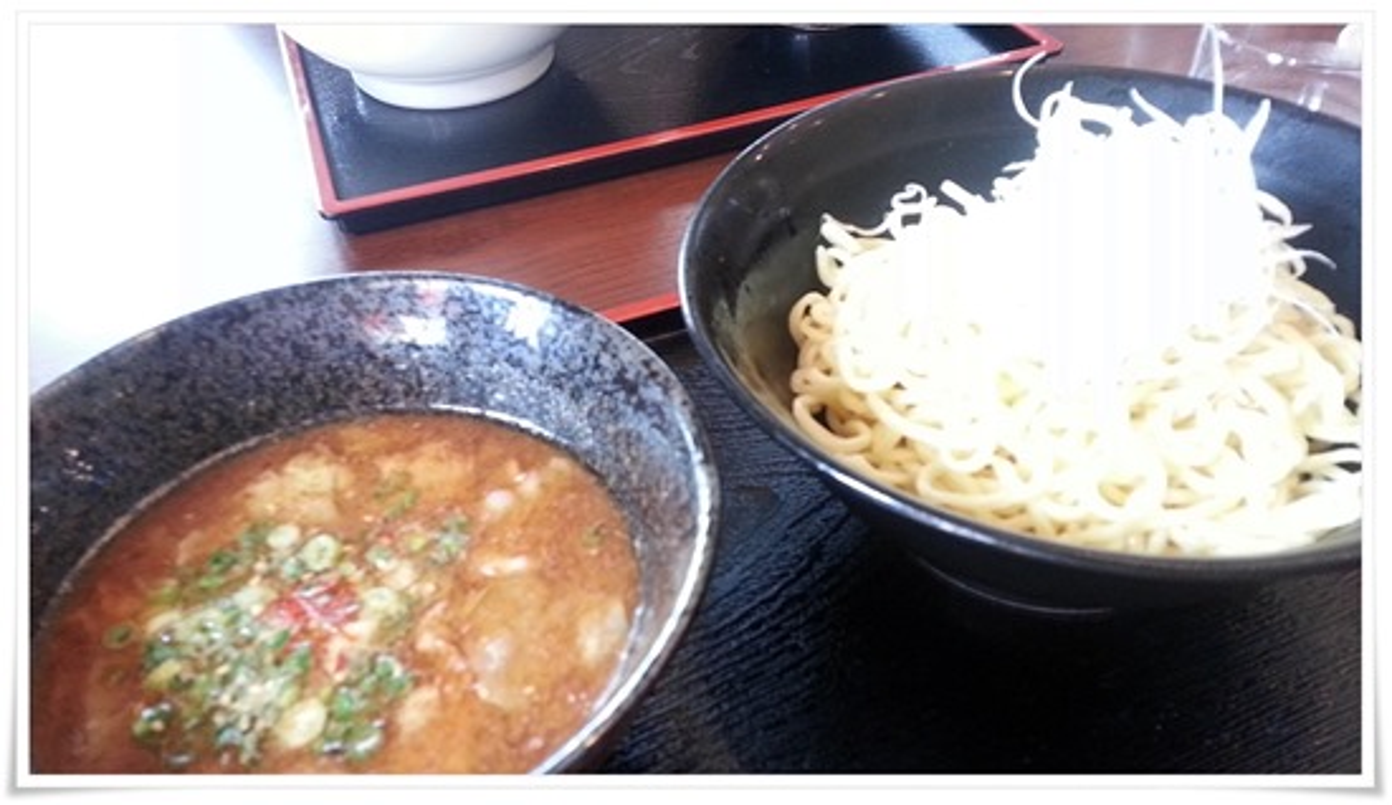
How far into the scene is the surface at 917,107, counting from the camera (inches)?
Roughly 19.5 inches.
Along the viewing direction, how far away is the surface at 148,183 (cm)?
Its depth is about 61.0 centimeters.
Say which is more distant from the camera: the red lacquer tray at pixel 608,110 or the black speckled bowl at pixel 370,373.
Looks like the red lacquer tray.
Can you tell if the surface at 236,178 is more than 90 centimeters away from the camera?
Nope
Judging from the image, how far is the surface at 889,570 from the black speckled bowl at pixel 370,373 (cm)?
roughly 15.5 centimeters
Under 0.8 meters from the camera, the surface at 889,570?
Yep
